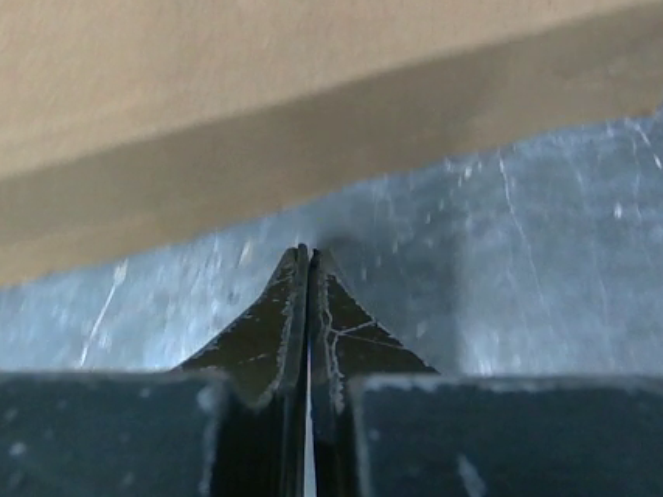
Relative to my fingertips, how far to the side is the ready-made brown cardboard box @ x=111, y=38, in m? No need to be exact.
That's 0.04 metres to the left.

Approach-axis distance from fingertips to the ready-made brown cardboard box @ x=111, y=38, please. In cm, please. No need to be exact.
The ready-made brown cardboard box @ x=111, y=38: 1 centimetre.

